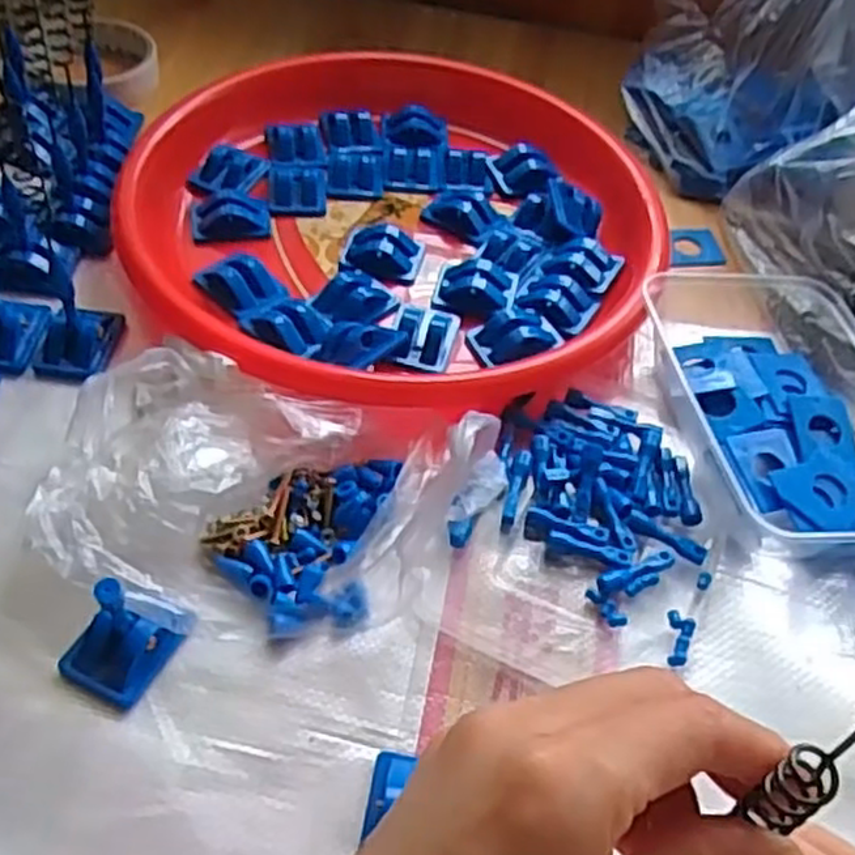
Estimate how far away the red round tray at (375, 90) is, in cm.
52.8
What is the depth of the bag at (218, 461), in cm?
38.8
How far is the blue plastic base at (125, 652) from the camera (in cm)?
33.8
